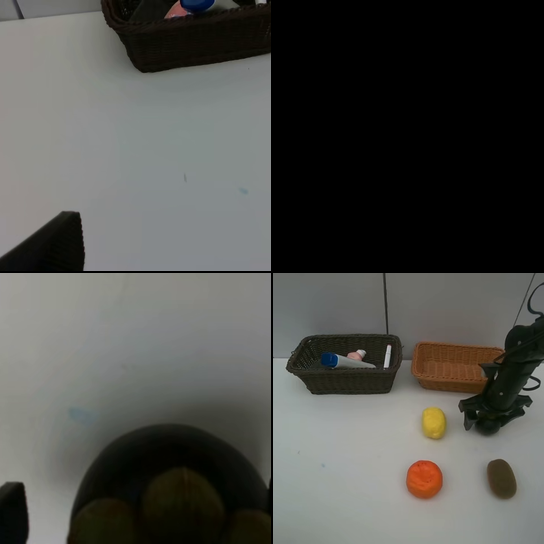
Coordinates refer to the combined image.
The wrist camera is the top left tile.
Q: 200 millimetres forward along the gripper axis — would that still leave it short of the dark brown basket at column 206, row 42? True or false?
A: True.
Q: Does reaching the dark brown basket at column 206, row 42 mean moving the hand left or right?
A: Pretty sure it's right.
